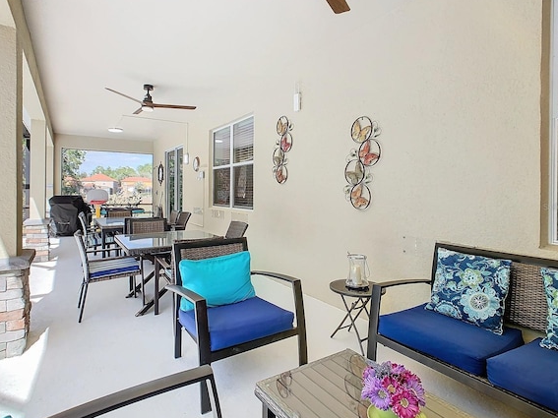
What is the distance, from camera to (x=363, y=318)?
3.11 meters

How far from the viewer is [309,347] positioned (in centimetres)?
264

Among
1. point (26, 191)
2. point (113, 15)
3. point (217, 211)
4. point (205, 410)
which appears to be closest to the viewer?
point (205, 410)

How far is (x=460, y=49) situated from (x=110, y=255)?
20.9ft

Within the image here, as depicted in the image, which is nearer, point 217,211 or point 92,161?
point 217,211

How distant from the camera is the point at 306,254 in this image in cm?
380

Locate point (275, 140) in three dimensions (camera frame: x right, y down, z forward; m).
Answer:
(-0.06, -0.94, 4.27)

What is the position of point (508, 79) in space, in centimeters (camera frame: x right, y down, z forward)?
(151, -86, 214)

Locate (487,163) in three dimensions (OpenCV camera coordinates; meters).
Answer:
(1.45, -0.32, 2.25)

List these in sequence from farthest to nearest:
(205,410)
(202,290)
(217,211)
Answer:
(217,211) > (202,290) > (205,410)

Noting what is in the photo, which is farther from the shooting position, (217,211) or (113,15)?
(217,211)

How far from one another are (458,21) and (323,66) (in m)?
1.41

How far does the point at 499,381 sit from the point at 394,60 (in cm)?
247

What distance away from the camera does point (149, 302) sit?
3429mm

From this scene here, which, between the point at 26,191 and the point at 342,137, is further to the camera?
the point at 26,191

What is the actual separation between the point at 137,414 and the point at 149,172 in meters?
9.59

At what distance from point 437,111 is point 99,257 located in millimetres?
5870

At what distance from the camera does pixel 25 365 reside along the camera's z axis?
2221 mm

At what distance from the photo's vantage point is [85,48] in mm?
3443

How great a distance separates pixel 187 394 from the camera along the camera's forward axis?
199 centimetres

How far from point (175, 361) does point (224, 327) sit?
2.38 feet

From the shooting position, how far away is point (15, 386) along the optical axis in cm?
199

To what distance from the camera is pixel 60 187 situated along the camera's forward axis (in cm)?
912
